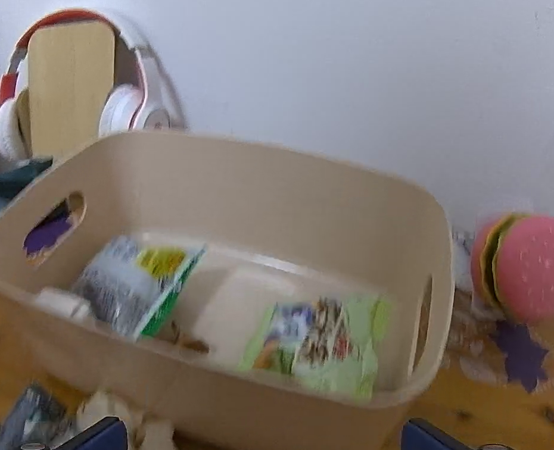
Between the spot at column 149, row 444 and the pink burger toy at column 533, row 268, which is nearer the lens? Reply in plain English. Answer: Going with the spot at column 149, row 444.
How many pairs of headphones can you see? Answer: One pair
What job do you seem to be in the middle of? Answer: I seem to be putting things into a container or taking them out of it, though one picture can't show which.
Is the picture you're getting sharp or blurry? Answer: It's rather blurry, so the print on things is hard to read.
